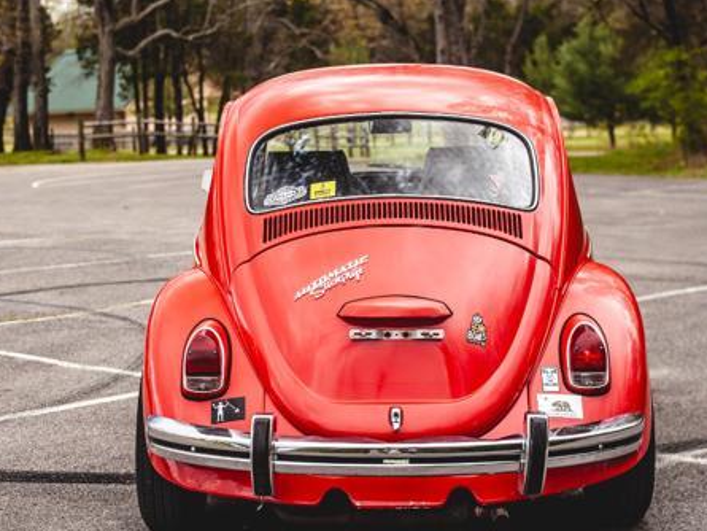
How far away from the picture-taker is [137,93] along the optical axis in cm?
7055

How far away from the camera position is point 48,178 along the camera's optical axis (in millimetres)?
29924

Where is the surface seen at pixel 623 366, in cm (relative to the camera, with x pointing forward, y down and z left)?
(464, 36, -96)

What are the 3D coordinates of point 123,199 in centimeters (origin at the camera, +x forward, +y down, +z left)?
(2303, -115, 401)

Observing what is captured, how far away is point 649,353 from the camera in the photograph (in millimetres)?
8257

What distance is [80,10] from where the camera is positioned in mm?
58840

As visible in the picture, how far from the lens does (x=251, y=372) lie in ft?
14.9

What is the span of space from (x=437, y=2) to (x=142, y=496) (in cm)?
2898

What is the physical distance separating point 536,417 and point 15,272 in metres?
9.33

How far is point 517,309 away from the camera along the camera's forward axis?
465 centimetres

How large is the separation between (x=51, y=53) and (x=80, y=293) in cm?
6161

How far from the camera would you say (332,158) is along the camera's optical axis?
17.4 feet

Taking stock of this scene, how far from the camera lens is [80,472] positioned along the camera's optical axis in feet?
18.7

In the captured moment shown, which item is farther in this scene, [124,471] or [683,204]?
[683,204]

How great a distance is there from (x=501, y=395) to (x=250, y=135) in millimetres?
1681

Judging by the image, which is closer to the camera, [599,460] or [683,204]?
[599,460]

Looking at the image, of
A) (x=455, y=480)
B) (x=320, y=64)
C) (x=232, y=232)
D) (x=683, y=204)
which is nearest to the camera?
(x=455, y=480)

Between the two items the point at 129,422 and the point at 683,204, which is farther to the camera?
the point at 683,204

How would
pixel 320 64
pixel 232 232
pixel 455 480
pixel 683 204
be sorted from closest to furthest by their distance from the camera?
pixel 455 480 < pixel 232 232 < pixel 683 204 < pixel 320 64

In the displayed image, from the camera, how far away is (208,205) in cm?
537

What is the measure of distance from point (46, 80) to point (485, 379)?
55173 millimetres

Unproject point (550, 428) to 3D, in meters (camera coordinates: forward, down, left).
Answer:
(4.37, 0.55, -0.66)

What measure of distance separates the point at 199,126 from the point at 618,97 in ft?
71.5
